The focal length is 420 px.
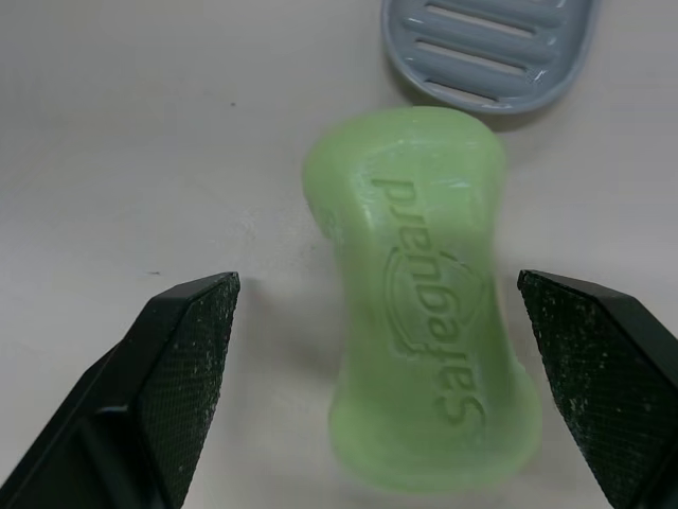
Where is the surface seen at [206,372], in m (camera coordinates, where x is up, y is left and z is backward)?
(-0.023, 0.026, -0.081)

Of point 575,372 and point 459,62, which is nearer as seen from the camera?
point 575,372

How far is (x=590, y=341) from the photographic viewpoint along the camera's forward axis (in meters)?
0.07

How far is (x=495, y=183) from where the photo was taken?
94mm

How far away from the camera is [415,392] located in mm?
86

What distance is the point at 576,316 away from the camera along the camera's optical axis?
7.8 centimetres

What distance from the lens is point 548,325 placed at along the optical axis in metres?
0.09

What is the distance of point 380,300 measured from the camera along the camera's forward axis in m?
0.09

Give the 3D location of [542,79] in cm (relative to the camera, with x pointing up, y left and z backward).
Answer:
(4.9, -5.6, -11.5)

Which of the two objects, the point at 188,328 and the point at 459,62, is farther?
the point at 459,62

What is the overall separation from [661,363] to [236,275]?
88mm

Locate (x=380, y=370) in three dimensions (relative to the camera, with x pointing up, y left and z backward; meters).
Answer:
(-0.024, -0.008, -0.087)

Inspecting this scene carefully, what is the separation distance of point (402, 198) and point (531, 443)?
6.0cm

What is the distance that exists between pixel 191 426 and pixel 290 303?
0.05m

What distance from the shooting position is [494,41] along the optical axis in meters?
0.12

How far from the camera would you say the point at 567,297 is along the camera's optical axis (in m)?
0.08

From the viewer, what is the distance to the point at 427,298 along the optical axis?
88 millimetres

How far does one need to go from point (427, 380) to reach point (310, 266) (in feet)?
0.15

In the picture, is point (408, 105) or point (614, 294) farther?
point (408, 105)

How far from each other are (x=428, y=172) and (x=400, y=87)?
0.126 ft
